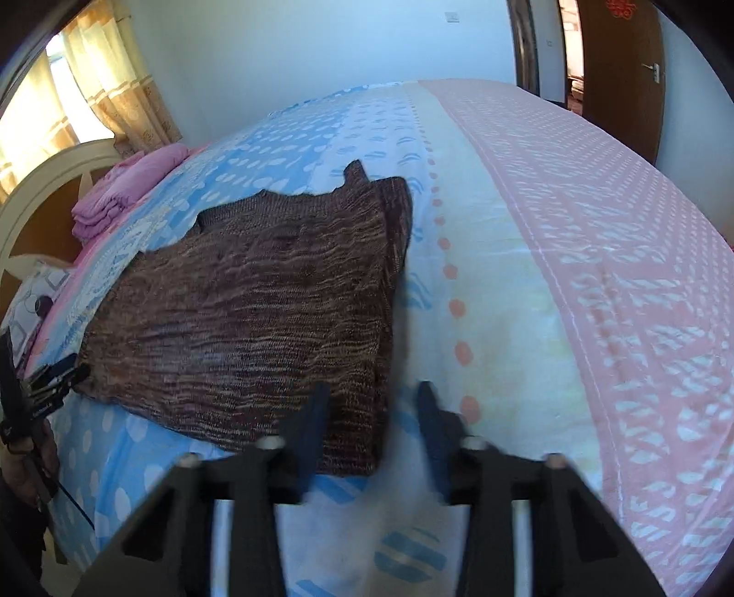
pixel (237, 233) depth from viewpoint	272 millimeters
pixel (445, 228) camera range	218 millimeters
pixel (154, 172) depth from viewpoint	818 millimeters
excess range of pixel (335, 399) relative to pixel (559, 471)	71 millimeters
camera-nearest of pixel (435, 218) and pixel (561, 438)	pixel (561, 438)
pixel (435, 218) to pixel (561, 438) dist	193 millimeters
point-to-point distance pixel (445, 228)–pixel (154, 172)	1268 millimeters
